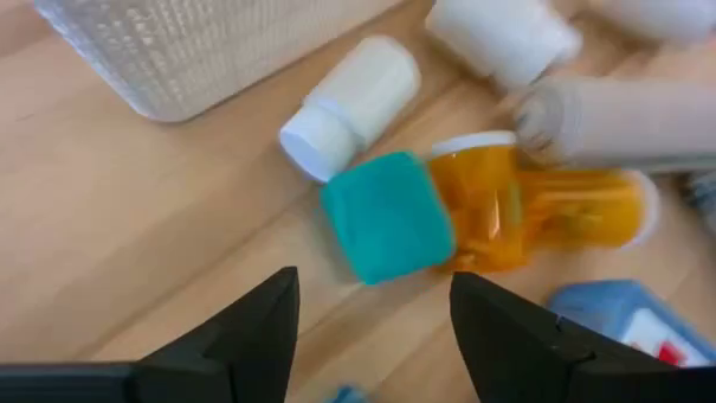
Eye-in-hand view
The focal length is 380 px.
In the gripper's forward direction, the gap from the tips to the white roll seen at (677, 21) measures 18.5 centimeters.
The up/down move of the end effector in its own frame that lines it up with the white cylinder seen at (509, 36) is 7.9 centimeters up.
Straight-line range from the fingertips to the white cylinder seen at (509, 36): 18.4 centimeters.
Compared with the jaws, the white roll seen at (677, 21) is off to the right.
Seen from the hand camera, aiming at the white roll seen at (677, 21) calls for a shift up.
